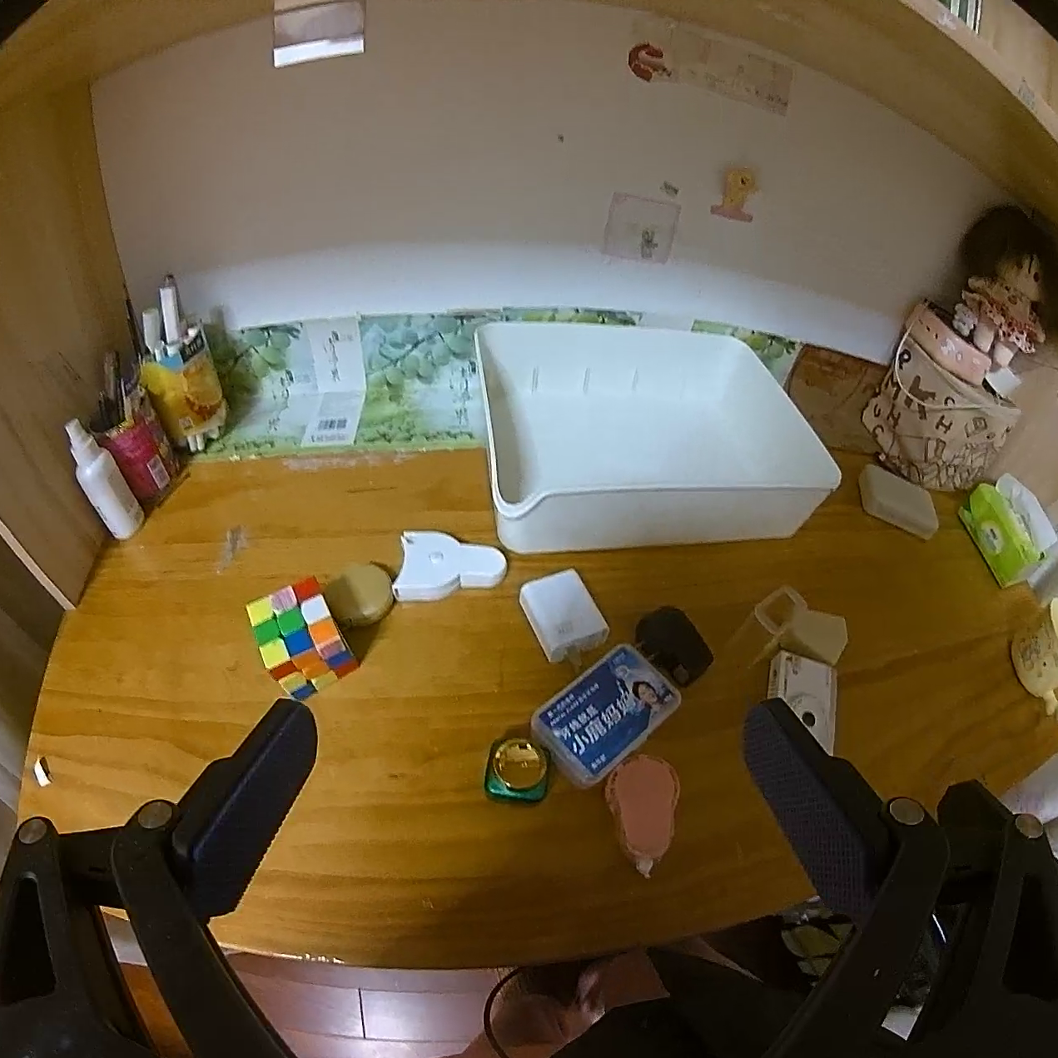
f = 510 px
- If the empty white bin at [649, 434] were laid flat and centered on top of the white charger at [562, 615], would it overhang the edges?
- Yes
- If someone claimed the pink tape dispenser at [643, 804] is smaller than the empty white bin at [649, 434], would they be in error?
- No
